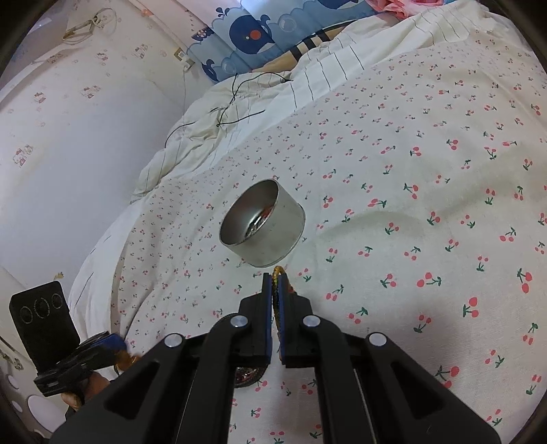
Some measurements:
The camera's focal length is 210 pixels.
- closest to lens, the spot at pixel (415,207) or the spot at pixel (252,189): The spot at pixel (415,207).
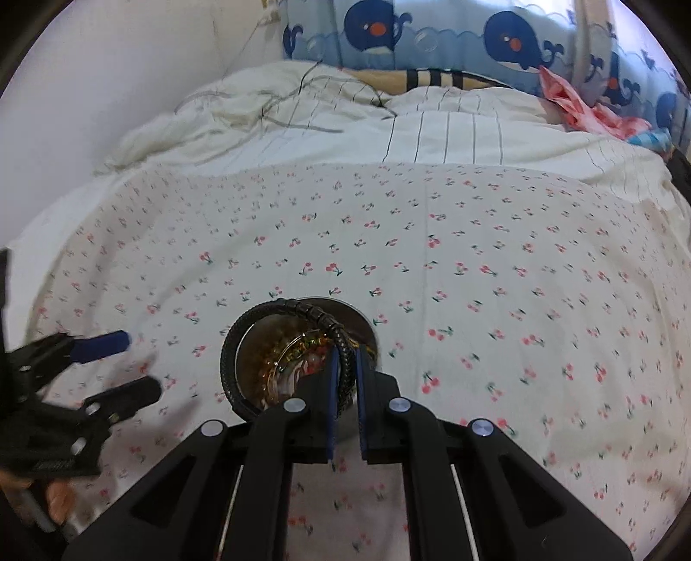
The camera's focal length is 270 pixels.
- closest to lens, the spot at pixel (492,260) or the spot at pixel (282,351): The spot at pixel (282,351).
